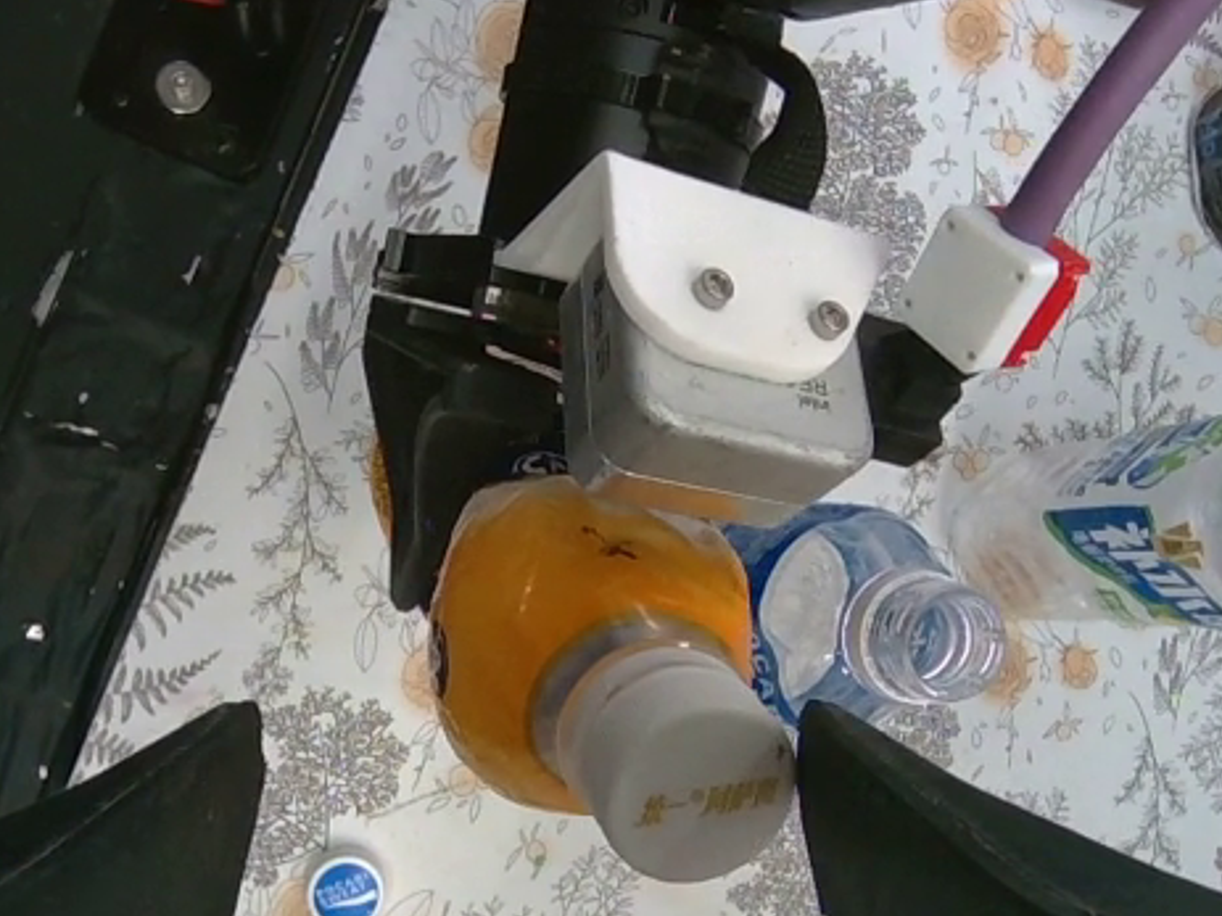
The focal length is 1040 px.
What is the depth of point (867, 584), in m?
0.244
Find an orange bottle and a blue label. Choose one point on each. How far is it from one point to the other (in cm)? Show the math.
Orange bottle: pixel (592, 621), depth ≈ 16.8 cm
Blue label: pixel (344, 898), depth ≈ 39.1 cm
Offset across the image ≈ 13.7 cm
Depth offset = 39.1 - 16.8 = 22.3 cm
Total distance = √(offset across the image² + depth offset²) = √(13.7² + 22.3²) = 26.2 cm
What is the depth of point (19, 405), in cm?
38.4
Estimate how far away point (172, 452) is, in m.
0.396
